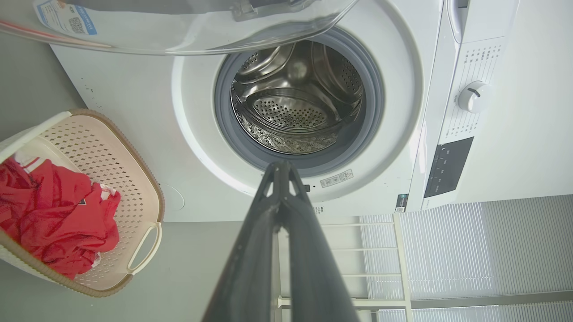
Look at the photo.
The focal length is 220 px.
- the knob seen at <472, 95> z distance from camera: 39.3cm.
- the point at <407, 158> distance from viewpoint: 48.5cm.
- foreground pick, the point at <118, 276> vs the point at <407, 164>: The point at <118, 276>.
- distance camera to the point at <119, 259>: 43.9cm.
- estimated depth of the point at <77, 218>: 38.0cm.
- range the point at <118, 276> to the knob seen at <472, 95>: 74.7cm.
